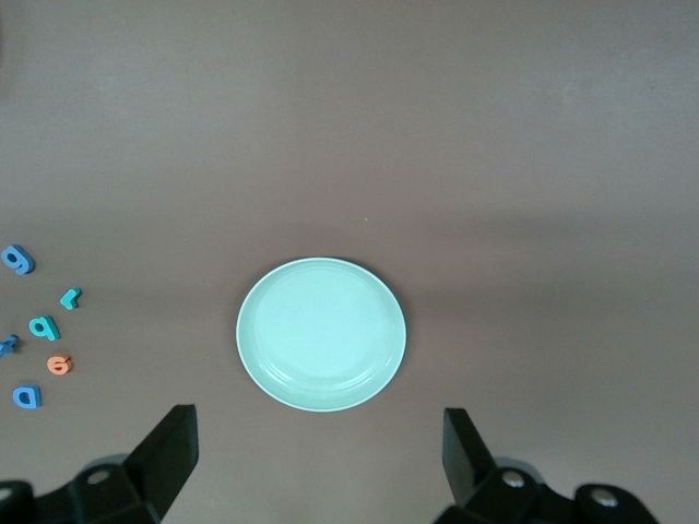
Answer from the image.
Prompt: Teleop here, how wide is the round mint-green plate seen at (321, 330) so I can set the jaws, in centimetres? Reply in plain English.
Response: The physical width of the round mint-green plate seen at (321, 330) comes out to 19.9 centimetres.

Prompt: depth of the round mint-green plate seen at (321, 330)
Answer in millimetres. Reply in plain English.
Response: Measured from the camera, the round mint-green plate seen at (321, 330) is 516 millimetres away.

